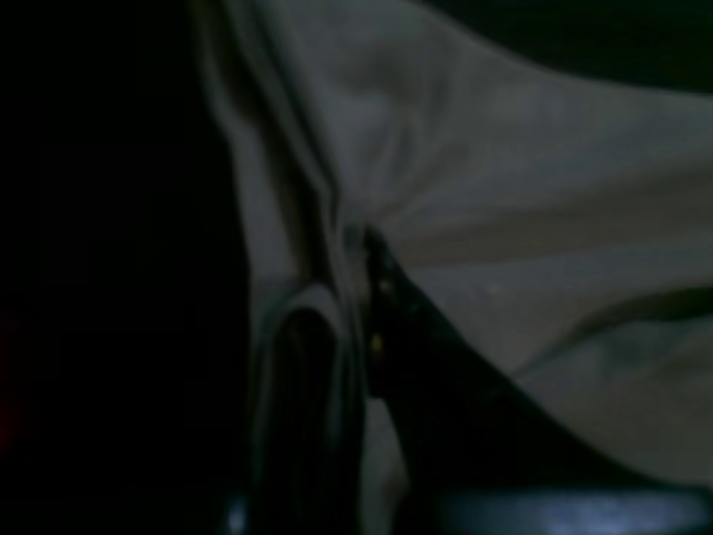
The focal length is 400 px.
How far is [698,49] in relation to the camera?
17.3 cm

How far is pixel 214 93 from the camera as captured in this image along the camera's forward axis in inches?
5.85

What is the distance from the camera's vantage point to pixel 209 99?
0.15 meters

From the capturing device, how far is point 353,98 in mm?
153

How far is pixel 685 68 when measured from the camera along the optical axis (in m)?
0.17
